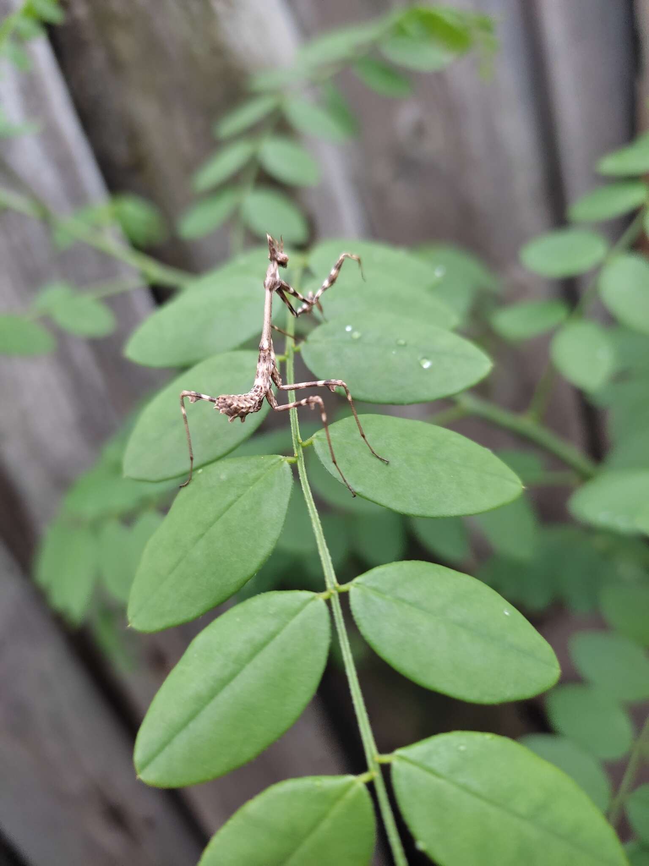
**Can you tell how far the small green leaflet near <452, 634> is from the camera?
[A] 0.040 meters
[B] 0.077 meters
[C] 0.021 meters**
[B]

**Ignore everything else; how wide is the small green leaflet near <452, 634>?**
0.013 meters

**Give me a length estimate for the green leaf near <417, 467>.
[A] 0.012 meters
[B] 0.026 meters**
[B]

**Depth to the green leaf near <417, 467>, please.
[A] 0.048 meters
[B] 0.087 meters
[C] 0.161 meters**
[B]

**Distance from the green leaf near <417, 467> to the small green leaflet near <452, 634>?**
0.021 meters

